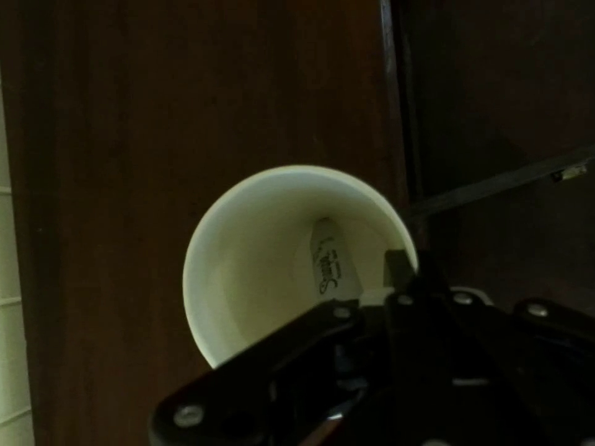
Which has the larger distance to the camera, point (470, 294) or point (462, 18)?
point (462, 18)
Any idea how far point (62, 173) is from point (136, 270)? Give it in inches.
3.4
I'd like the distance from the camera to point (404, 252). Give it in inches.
6.3
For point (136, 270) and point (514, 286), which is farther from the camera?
point (514, 286)
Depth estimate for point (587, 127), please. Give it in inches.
18.1
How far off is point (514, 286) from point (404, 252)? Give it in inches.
15.0
